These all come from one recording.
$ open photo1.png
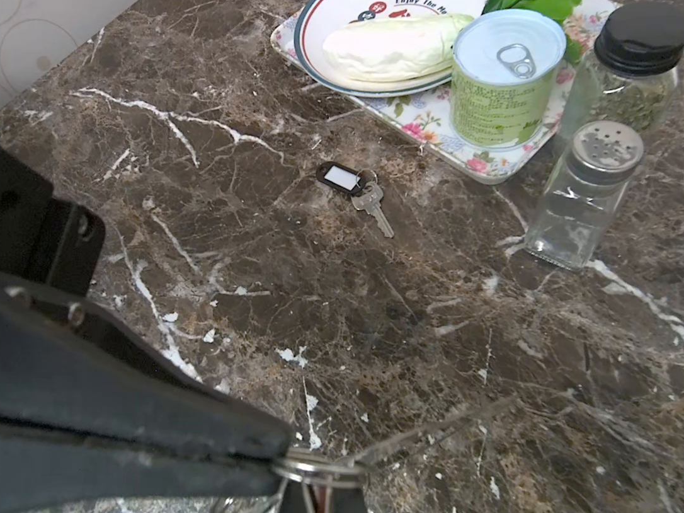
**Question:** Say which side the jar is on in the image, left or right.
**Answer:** right

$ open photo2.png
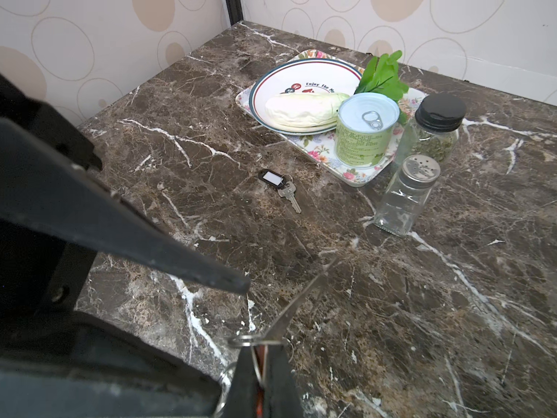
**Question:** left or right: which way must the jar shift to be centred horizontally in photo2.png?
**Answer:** left

